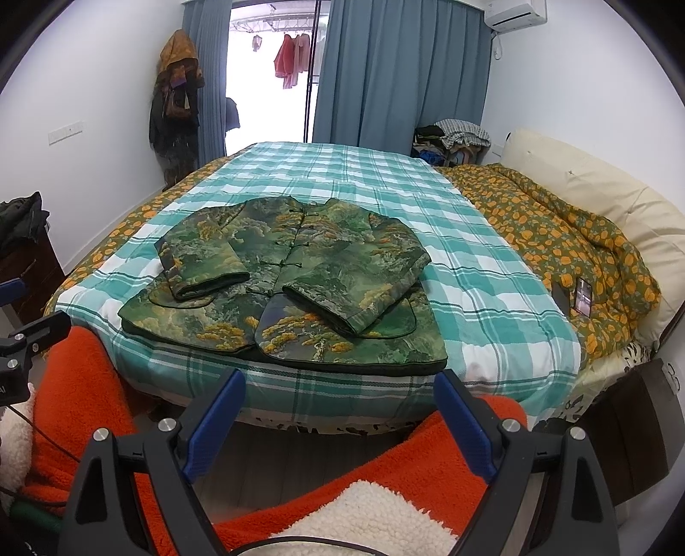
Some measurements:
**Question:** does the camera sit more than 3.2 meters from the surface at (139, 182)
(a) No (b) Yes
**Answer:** a

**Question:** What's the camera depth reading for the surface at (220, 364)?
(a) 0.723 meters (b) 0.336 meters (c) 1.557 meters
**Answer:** b

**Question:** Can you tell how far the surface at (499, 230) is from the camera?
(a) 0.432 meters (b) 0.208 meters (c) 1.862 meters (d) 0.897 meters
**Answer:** d

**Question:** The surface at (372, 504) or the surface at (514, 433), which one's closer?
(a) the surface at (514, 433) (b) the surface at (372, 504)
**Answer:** a

